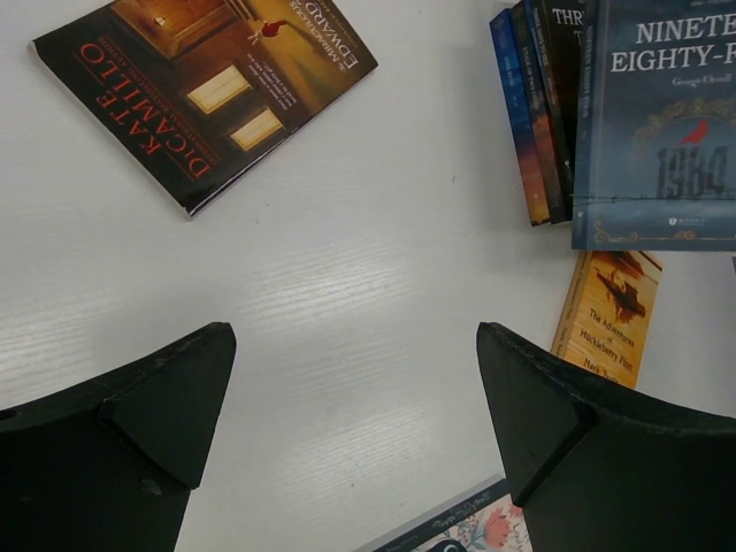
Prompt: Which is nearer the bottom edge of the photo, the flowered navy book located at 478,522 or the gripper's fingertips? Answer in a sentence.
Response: The flowered navy book located at 478,522 is closer to the bottom edge than the gripper's fingertips.

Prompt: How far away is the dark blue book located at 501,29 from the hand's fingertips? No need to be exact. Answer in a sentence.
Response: The straight-line distance between the gripper tips and the dark blue book located at 501,29 is 16 inches.

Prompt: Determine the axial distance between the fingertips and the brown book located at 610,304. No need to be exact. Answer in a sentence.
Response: The gripper's remaining advance to be level with the brown book located at 610,304 is 7 inches.

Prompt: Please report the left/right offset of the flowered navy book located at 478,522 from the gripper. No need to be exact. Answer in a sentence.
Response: To be in line with the flowered navy book located at 478,522, the fingertips should slide 4 inches right.

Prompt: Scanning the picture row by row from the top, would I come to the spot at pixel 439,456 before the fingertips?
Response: No.

